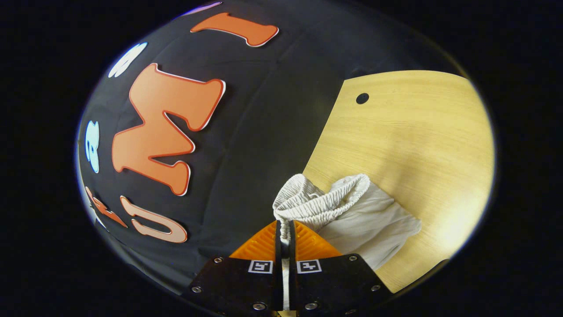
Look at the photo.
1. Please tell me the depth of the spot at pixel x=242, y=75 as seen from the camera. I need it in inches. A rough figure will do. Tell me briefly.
Roughly 12 inches.
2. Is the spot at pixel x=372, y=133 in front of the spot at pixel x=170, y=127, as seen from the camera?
Nope
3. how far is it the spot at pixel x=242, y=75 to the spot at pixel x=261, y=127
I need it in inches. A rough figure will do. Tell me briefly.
Estimated: 7 inches.
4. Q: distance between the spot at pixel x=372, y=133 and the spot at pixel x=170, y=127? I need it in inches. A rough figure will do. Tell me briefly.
Around 21 inches.
